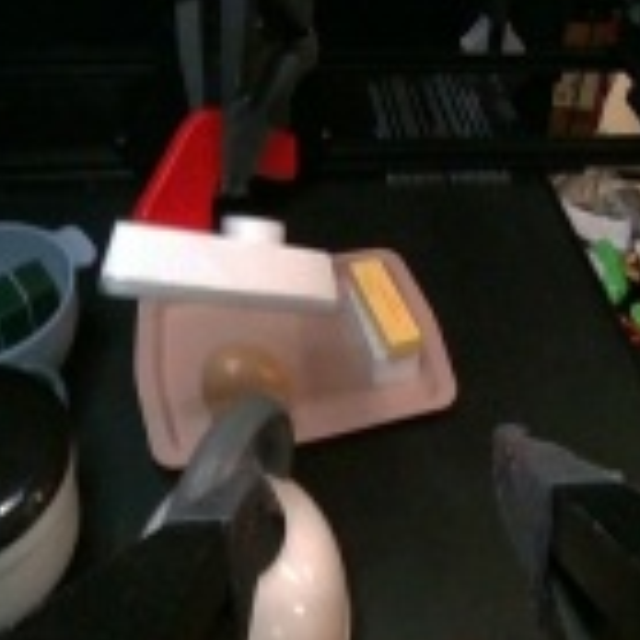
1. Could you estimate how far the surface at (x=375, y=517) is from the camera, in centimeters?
About 45.7 centimeters
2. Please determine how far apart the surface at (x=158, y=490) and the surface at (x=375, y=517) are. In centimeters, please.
About 13.9 centimeters
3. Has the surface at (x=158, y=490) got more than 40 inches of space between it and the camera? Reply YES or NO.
NO
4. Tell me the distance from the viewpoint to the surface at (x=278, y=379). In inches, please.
About 19.0 inches
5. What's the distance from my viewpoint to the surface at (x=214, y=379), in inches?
About 18.8 inches
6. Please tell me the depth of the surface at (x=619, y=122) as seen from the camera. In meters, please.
About 0.855 meters
